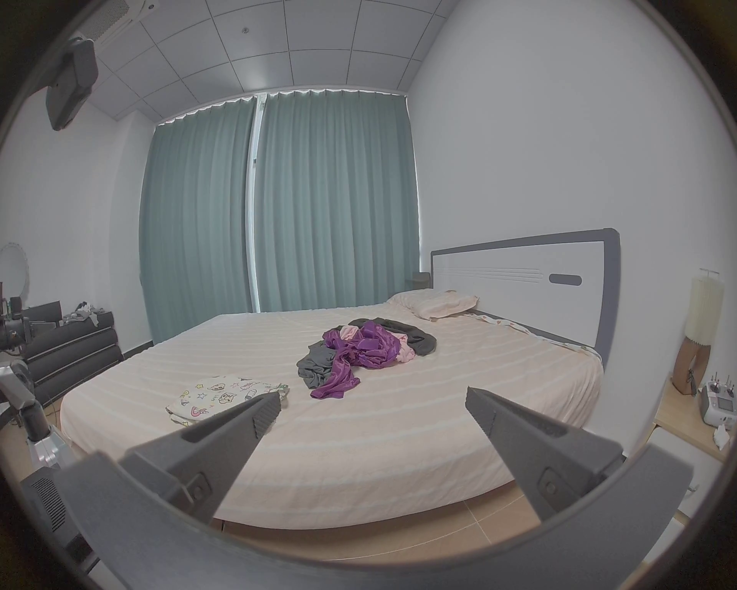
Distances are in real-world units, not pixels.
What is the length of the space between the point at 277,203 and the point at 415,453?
84.95 inches

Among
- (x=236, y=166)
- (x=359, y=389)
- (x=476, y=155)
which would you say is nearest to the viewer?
(x=359, y=389)

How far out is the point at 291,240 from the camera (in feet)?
6.149

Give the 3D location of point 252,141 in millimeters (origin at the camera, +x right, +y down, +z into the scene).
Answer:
(-1229, -1627, 1579)

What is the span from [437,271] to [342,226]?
1032 mm

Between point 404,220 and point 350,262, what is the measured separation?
0.742 meters

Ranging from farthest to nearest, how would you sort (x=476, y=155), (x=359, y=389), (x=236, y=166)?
1. (x=236, y=166)
2. (x=476, y=155)
3. (x=359, y=389)

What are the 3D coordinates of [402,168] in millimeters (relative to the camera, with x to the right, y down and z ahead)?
(371, -1389, 1930)

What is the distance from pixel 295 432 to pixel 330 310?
123.7 cm

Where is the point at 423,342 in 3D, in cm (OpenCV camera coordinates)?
(20.8, 17.3, 71.5)

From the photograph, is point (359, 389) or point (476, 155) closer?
point (359, 389)

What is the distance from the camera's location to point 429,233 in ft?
6.088

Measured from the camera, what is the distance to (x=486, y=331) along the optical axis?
2.924 ft

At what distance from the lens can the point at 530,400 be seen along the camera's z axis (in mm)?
369

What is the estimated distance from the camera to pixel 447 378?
1.740 feet

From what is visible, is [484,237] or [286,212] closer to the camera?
[484,237]

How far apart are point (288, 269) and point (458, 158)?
1.801m

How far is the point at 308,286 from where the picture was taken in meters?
1.978

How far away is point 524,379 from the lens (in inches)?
18.03

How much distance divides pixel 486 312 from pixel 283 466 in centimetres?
124.5

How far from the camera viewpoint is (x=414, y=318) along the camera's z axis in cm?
118.6

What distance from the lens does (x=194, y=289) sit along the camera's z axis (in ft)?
5.721
